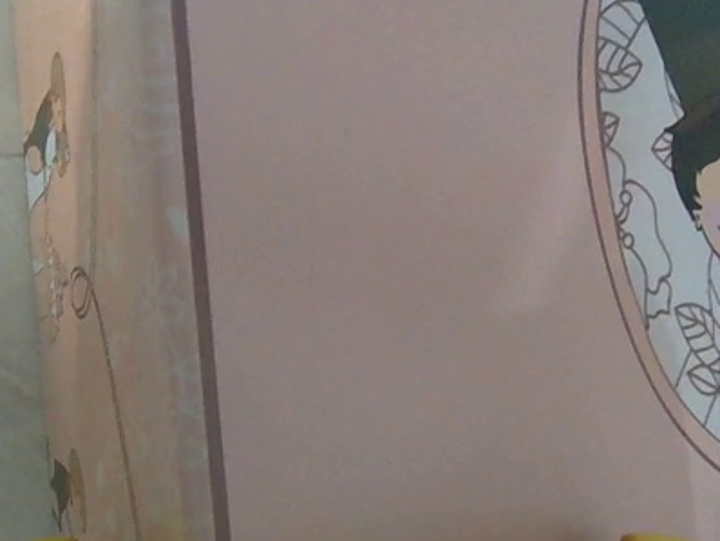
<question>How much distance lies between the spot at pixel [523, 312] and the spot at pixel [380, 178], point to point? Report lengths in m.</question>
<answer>Close to 0.026 meters.</answer>
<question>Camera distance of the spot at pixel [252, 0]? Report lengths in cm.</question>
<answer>It's 7.8 centimeters away.</answer>
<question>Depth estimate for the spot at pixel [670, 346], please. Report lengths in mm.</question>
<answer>105 millimeters from the camera.</answer>
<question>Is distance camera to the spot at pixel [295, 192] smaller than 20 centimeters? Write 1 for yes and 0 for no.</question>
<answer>1</answer>
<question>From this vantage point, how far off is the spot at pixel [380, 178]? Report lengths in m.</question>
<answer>Close to 0.083 meters.</answer>
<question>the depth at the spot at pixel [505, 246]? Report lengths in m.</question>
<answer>0.091 meters.</answer>
